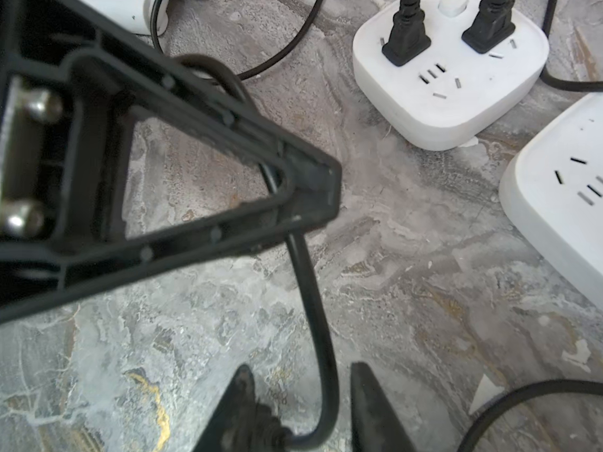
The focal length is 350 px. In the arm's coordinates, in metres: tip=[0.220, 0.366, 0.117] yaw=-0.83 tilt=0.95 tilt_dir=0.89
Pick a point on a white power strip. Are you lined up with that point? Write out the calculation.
White power strip: at (443, 96)
Spot straight below the gripper: (344, 380)
Error right in the picture ≈ 0.067 m
Error up in the picture ≈ 0.140 m
Picture right, in the arm's axes = (cos(yaw), sin(yaw)) = (cos(-0.83), sin(-0.83)) = (0.675, -0.738)
Picture up, in the arm's axes = (-sin(yaw), cos(yaw)) = (0.738, 0.675)
Move = error right × picture right + error up × picture up = 0.067 × (0.675, -0.738) + 0.140 × (0.738, 0.675) = (0.149, 0.045) m
New position = tip + move = (0.220, 0.366) + (0.149, 0.045) = (0.369, 0.411) m
Distance to move = √(0.149² + 0.045²) = 0.156 m
Lined up (within 0.02 m)? 0.156 ≥ 0.02, so no
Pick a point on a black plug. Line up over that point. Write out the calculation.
Black plug: at (492, 28)
Spot straight below the gripper: (344, 380)
Error right in the picture ≈ 0.095 m
Error up in the picture ≈ 0.169 m
Picture right, in the arm's axes = (cos(yaw), sin(yaw)) = (cos(-0.83), sin(-0.83)) = (0.675, -0.738)
Picture up, in the arm's axes = (-sin(yaw), cos(yaw)) = (0.738, 0.675)
Move = error right × picture right + error up × picture up = 0.095 × (0.675, -0.738) + 0.169 × (0.738, 0.675) = (0.189, 0.044) m
New position = tip + move = (0.220, 0.366) + (0.189, 0.044) = (0.409, 0.410) m
Distance to move = √(0.189² + 0.044²) = 0.194 m
Already lined up (within 0.02 m)? 0.194 ≥ 0.02, so no
